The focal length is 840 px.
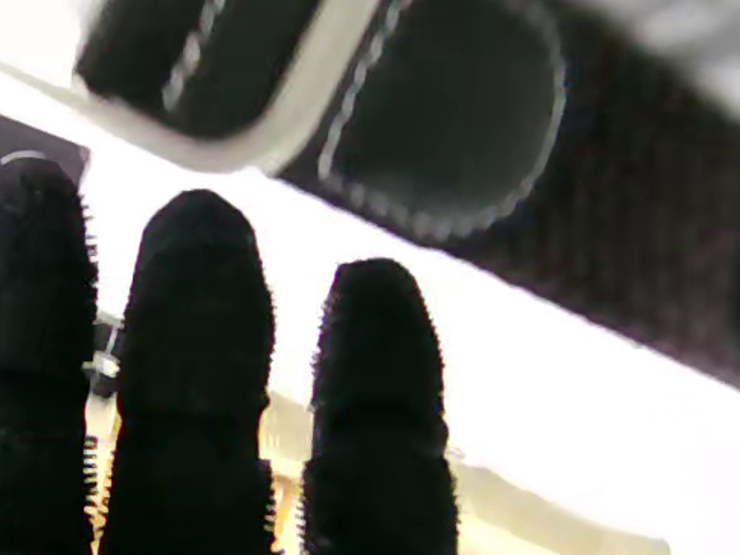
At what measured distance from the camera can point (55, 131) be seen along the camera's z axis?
17.0cm

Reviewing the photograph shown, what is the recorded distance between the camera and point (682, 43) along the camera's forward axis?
4.44 inches

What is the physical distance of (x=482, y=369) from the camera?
279mm

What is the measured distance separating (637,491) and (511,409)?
0.120 m

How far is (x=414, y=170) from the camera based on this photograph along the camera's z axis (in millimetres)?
107

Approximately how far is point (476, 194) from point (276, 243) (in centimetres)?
10.3

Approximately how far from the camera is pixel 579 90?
115 mm

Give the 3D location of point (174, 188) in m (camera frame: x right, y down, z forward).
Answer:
(-0.044, -0.020, 0.186)

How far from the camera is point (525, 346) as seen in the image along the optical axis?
0.800 feet

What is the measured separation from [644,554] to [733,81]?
44.6 centimetres

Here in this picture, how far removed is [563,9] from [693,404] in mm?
177

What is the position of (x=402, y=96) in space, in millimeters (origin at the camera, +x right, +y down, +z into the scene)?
(3, -22, 104)

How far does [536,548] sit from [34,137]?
387 mm

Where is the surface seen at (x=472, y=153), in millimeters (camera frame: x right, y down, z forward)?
(12, -15, 109)

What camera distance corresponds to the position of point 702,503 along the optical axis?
403mm

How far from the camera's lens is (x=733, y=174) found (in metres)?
0.125

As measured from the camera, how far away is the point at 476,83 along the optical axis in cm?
10.7
